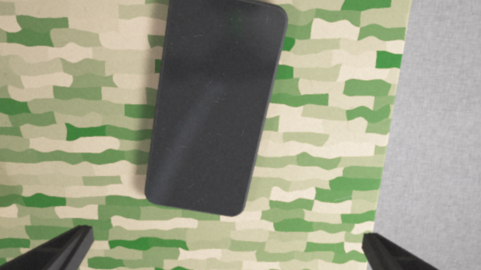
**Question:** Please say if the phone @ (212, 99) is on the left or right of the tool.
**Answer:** left

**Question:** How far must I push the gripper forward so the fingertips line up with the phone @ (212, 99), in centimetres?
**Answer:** 11 cm

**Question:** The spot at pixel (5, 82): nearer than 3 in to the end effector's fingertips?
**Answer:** no

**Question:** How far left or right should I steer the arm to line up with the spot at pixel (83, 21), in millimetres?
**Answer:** left: 89 mm

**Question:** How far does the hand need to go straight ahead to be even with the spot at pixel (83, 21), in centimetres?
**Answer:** 12 cm

